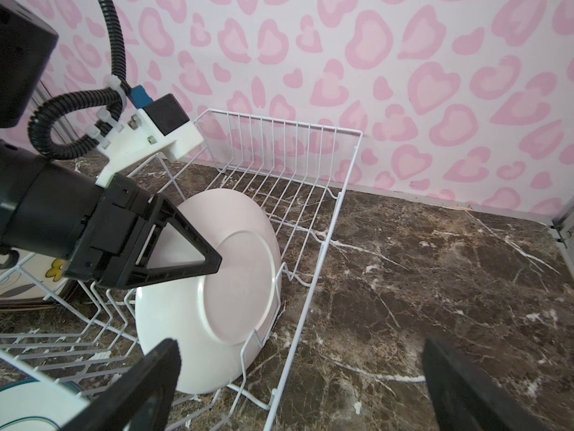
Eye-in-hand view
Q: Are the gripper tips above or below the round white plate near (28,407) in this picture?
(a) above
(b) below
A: a
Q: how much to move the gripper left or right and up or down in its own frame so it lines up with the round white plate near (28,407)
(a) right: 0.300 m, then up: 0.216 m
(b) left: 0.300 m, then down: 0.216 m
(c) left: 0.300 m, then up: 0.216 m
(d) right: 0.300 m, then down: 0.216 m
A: b
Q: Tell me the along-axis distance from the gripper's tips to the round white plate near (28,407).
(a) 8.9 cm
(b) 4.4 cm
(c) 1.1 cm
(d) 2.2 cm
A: a
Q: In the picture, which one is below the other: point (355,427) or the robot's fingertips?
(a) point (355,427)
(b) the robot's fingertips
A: a
